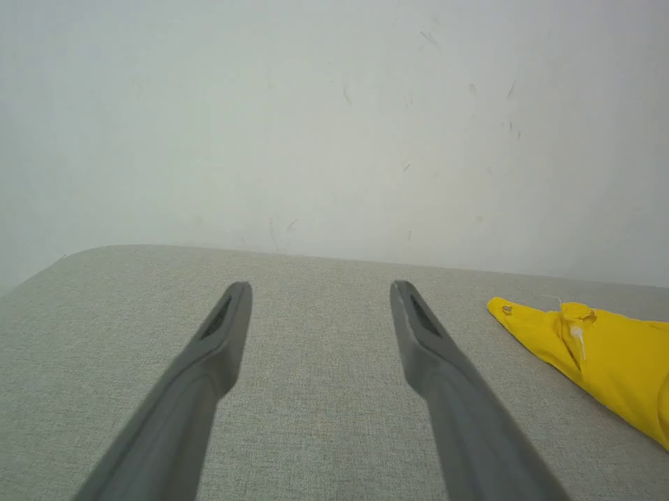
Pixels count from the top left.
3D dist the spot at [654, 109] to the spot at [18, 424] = 0.907 metres
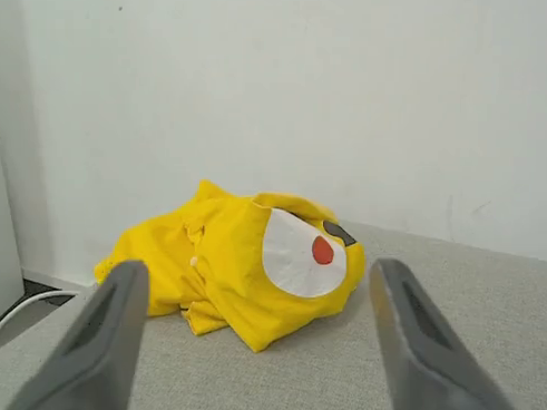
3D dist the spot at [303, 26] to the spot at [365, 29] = 0.086 metres
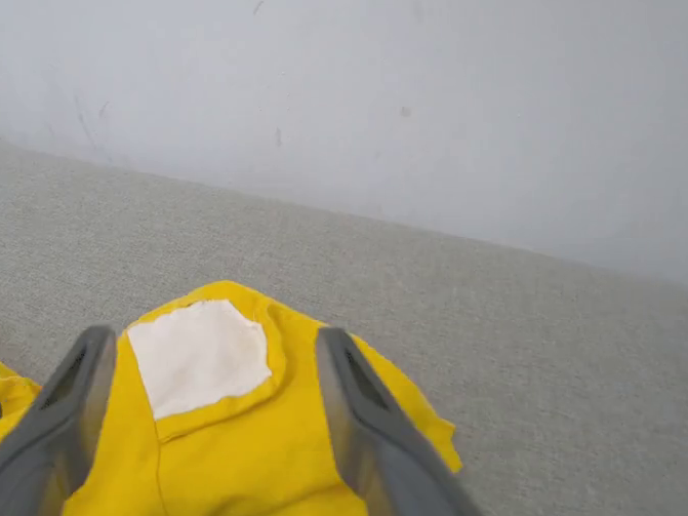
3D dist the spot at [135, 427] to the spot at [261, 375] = 0.057 metres
